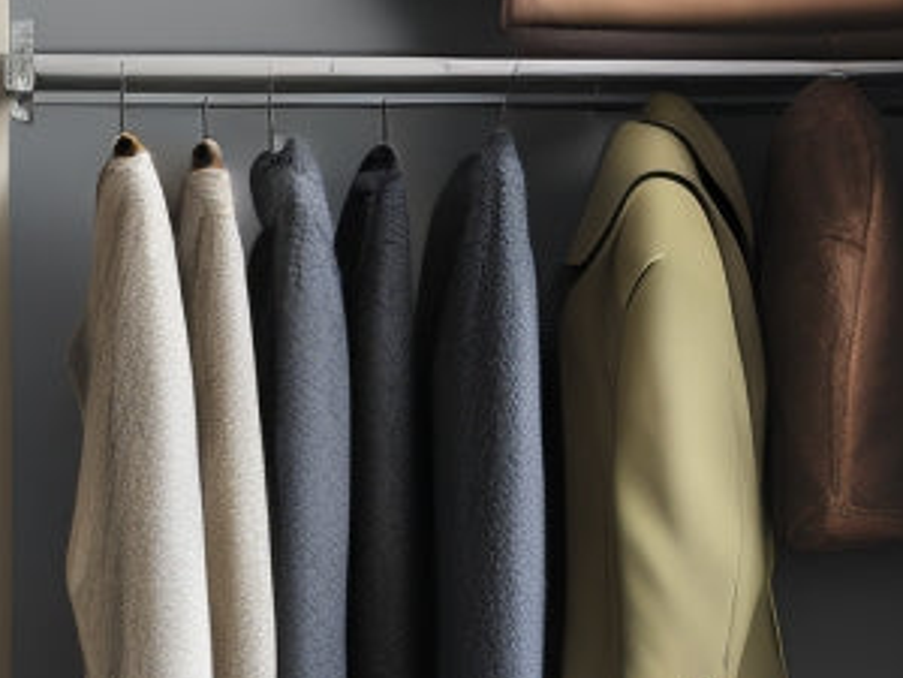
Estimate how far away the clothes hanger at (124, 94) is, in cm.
220.7
